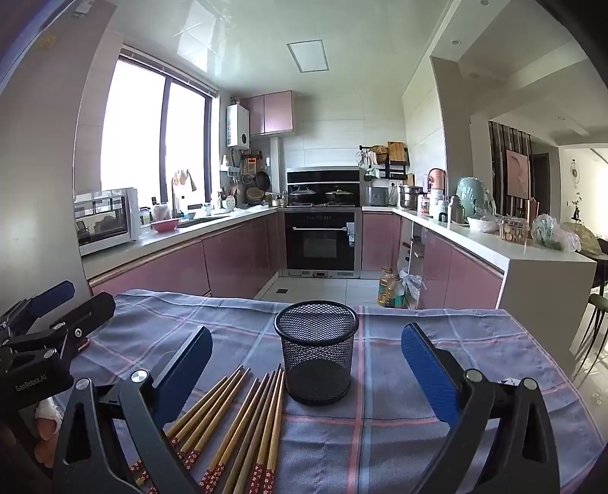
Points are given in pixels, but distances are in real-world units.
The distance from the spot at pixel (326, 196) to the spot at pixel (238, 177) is 1.1 m.
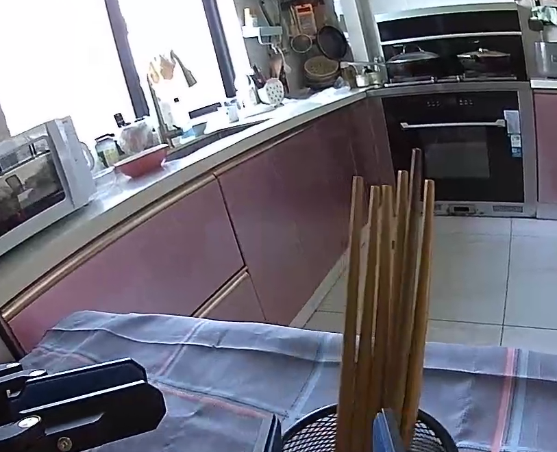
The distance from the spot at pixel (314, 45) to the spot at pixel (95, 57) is 1.5 m.
